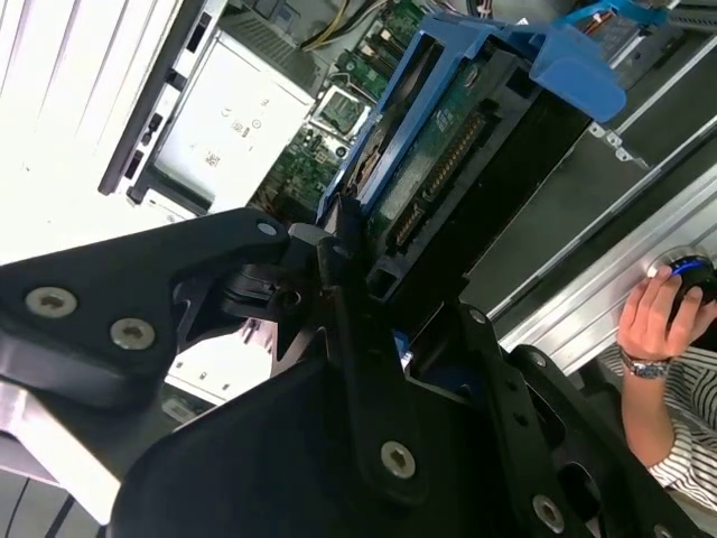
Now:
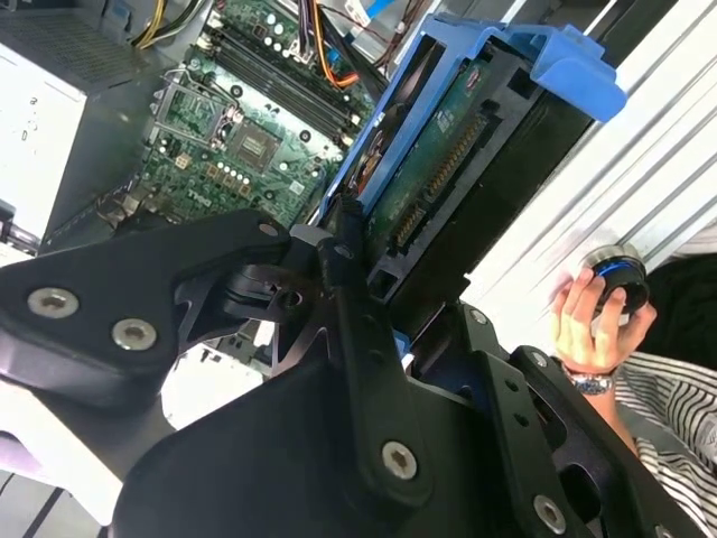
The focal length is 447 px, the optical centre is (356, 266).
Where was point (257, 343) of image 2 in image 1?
hidden
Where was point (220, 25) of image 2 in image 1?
[388, 35]
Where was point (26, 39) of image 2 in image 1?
[258, 46]
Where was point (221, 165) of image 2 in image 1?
hidden
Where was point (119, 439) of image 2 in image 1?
on the gripper
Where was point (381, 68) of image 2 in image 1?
hidden
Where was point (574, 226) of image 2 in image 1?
[654, 229]
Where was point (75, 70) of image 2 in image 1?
[295, 74]
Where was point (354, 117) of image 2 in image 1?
hidden
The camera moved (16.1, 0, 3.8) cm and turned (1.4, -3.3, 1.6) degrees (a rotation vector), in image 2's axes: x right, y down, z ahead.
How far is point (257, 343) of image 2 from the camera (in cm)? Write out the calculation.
Same point in image 1: hidden, so can't triangulate
Estimated depth: about 41.9 cm
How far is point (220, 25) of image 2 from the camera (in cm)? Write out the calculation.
Same point in image 1: (388, 35)
Lens distortion: small
Without the rotation = (388, 35) rotated by (-1.4, 3.3, -1.6) degrees = (407, 46)
Disparity in x = 407 - 220 = 187 px
Pixels from centre = 407 - 356 = 51 px
Depth = (focal length * move right - pixels from centre * move ahead) / disparity = (447 * 16.1 - 51 * 3.8) / 187 = (7196.7 - 193.8) / 187 = 7002.9 / 187 = 37.4 cm
